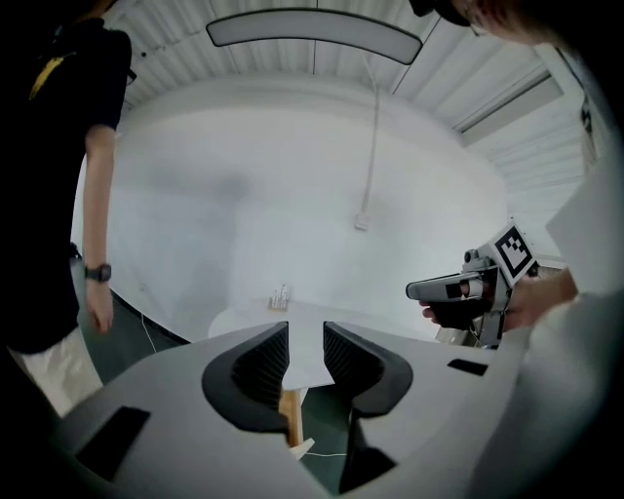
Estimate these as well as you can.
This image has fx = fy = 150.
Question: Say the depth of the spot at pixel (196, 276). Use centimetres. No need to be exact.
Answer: about 91 cm

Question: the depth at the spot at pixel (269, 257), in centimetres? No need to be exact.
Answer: about 92 cm

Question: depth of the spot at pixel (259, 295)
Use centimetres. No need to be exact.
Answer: about 93 cm

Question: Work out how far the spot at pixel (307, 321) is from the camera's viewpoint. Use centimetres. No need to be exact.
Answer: about 72 cm

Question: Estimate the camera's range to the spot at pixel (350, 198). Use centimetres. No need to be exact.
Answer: about 90 cm

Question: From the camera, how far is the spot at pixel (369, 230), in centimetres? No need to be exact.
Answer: about 92 cm

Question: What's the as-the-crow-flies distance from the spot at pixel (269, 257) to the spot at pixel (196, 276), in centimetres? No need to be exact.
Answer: about 60 cm

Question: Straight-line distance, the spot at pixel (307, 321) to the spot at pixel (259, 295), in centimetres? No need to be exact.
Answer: about 39 cm

